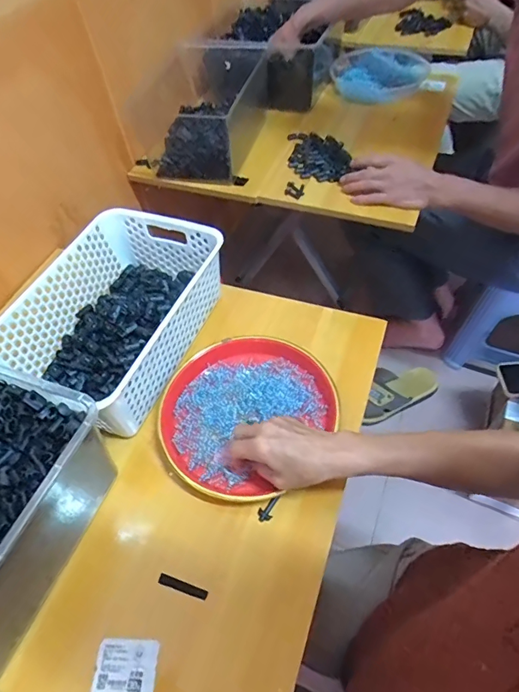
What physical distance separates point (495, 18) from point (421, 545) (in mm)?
1363

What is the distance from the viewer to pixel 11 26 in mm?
619

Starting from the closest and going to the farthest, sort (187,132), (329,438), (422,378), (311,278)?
(329,438)
(187,132)
(422,378)
(311,278)

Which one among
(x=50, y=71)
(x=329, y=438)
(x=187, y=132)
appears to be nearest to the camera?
(x=329, y=438)

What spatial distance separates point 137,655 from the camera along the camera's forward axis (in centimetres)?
41.8

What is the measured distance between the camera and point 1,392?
1.482 feet

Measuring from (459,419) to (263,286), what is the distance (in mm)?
670

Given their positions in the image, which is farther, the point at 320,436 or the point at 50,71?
the point at 50,71

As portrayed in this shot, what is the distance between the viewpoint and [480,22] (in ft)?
4.059

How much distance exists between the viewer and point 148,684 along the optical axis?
406 millimetres

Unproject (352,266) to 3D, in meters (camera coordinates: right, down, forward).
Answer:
(0.244, -0.207, 1.126)

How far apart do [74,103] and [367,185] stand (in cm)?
53.8

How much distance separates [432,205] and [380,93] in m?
0.441

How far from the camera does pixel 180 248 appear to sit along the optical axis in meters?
0.664

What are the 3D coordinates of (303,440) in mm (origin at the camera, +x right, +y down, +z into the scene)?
(45, 98, 447)

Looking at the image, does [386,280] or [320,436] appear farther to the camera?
[386,280]

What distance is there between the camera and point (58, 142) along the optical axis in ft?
2.481

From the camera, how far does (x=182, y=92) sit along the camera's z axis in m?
1.000

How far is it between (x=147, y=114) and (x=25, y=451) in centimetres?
77.1

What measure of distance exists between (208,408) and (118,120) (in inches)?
25.28

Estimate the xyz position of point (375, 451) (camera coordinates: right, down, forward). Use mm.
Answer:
(117, 106, 435)

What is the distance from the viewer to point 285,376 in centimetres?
57.7

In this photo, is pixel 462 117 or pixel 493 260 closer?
pixel 493 260
